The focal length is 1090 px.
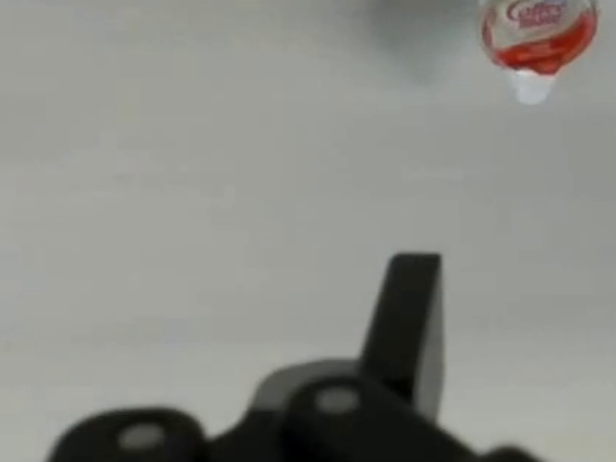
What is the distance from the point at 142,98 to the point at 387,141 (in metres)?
0.078

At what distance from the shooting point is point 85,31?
13.17 inches

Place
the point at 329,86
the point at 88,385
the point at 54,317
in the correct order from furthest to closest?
the point at 88,385 → the point at 54,317 → the point at 329,86

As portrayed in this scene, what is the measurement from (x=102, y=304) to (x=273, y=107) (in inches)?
4.67

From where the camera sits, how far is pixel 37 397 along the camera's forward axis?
0.476 metres

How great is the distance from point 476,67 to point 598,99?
0.045m

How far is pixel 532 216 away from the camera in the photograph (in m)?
0.395

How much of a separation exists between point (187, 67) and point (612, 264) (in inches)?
7.13

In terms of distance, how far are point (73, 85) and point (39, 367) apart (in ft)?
0.495

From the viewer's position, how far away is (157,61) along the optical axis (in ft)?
1.124

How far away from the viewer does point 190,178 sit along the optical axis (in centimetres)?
38.0

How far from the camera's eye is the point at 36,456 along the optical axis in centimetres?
50.8

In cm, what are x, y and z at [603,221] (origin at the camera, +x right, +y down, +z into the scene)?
(11.0, -0.3, 39.6)

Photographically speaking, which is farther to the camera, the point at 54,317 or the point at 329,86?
the point at 54,317

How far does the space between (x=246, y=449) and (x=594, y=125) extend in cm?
26.8

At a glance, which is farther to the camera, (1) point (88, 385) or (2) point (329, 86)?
(1) point (88, 385)

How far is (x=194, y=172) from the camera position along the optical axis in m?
0.378

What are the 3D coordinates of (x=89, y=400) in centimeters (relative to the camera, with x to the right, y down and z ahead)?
(-8.7, 6.9, 47.8)

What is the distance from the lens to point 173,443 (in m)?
0.111

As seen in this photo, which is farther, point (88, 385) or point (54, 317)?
point (88, 385)

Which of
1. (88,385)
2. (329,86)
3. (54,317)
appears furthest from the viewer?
(88,385)

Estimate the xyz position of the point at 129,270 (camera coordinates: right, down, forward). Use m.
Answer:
(-0.062, 0.014, 0.416)

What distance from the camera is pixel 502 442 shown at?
0.513m
